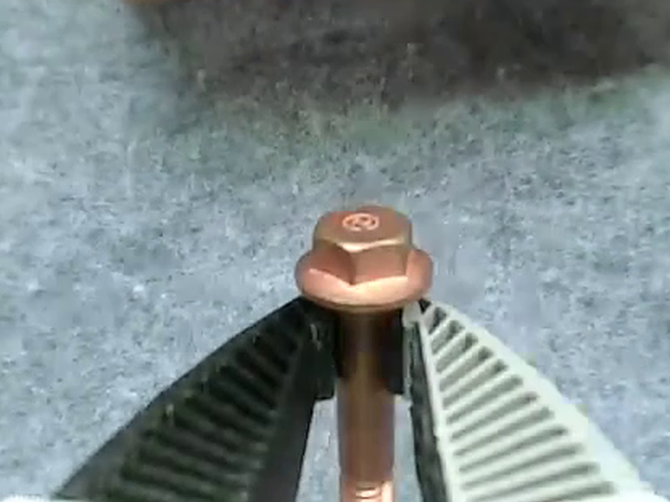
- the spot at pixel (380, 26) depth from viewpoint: 0.181 m
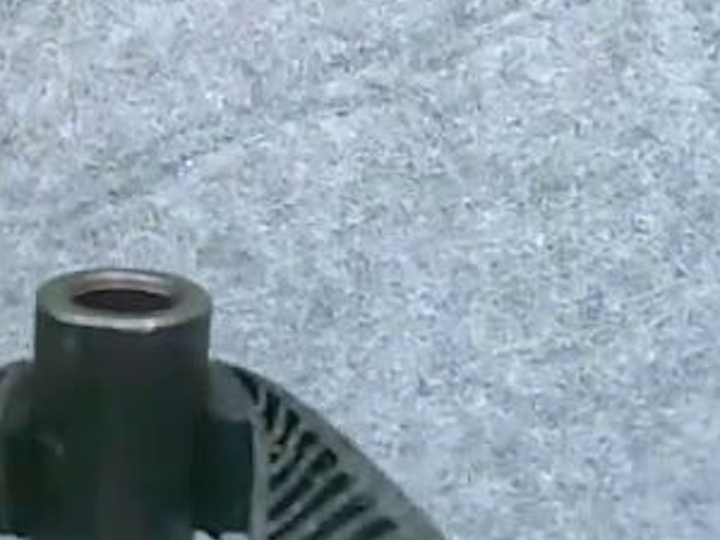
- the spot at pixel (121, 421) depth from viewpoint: 0.111 m
